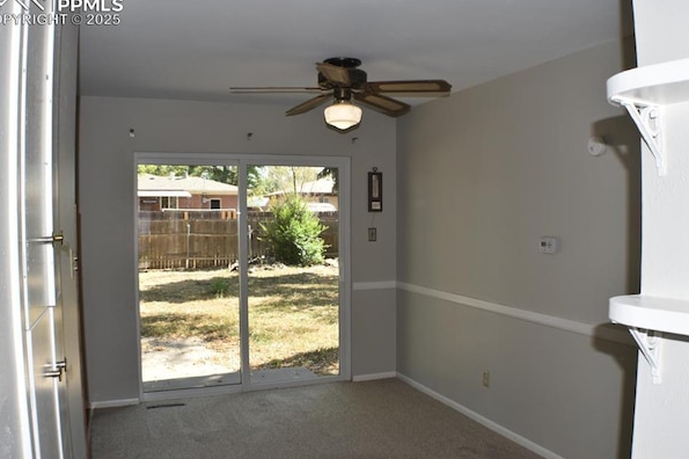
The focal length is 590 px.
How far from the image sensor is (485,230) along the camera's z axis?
14.1 ft

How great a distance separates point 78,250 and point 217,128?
176 centimetres

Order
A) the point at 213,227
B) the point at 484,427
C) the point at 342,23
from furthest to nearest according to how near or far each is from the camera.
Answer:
the point at 213,227 → the point at 484,427 → the point at 342,23

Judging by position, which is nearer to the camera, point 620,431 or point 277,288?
point 620,431

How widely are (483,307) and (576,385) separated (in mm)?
967

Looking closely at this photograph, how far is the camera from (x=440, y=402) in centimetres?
480

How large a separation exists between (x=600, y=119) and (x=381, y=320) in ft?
9.51

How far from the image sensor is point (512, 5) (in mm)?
2696

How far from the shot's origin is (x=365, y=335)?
5499mm

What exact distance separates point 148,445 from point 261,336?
148 centimetres

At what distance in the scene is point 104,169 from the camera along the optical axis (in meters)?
4.76

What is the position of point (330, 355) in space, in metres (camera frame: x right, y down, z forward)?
(-0.13, 1.17, 5.45)

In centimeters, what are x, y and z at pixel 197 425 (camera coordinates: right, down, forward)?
(-109, 145, 434)

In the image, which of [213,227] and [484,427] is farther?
[213,227]

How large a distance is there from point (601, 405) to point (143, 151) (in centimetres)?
386

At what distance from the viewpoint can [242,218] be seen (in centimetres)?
517

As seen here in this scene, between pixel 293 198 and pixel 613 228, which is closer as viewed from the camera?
pixel 613 228

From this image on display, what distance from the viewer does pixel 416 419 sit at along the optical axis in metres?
4.42

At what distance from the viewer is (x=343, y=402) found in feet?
15.8

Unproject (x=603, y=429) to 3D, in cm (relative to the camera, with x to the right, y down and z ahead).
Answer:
(147, 113, 331)

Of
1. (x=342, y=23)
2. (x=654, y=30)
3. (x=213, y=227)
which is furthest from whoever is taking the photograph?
(x=213, y=227)

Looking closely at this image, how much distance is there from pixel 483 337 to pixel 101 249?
3.11m

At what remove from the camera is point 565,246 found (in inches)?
141
